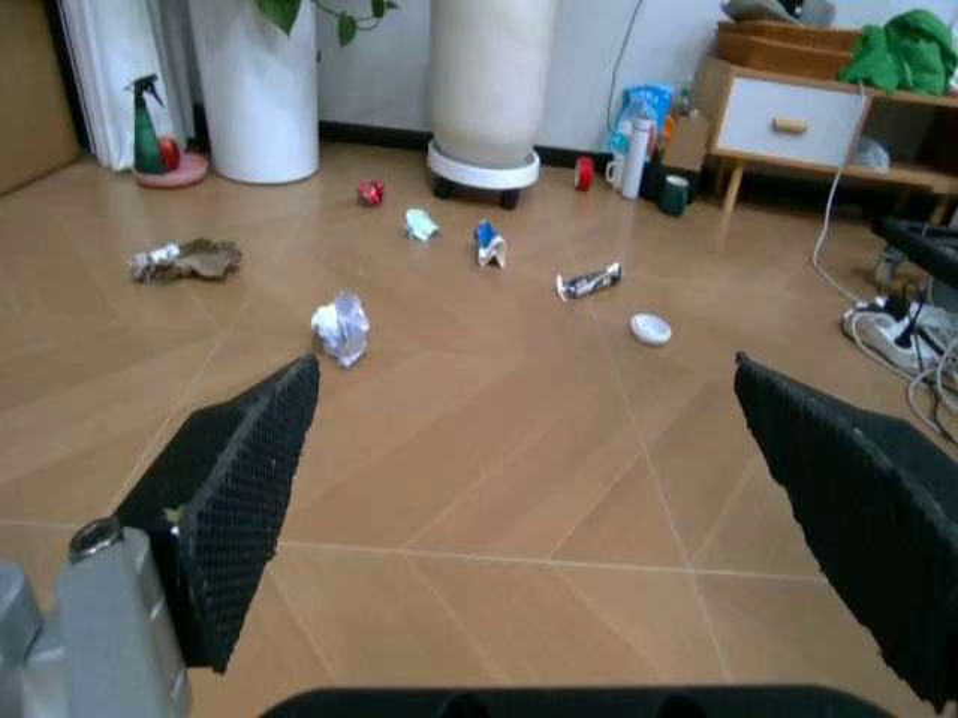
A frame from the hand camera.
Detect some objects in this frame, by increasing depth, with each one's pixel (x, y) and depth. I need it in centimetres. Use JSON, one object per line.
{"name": "crumpled white paper", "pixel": [342, 326], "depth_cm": 89.6}
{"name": "crumpled brown paper", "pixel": [202, 258], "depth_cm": 106.5}
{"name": "white round lid", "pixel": [654, 331], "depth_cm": 108.4}
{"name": "white power strip", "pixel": [874, 328], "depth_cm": 115.3}
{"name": "crumpled white paper", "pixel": [419, 225], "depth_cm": 135.1}
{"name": "green spray bottle", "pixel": [147, 145], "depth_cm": 139.9}
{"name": "green cloth", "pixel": [913, 51], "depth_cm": 162.8}
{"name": "dark green mug", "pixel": [674, 196], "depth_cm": 168.4}
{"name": "white bottle", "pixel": [639, 138], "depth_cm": 173.4}

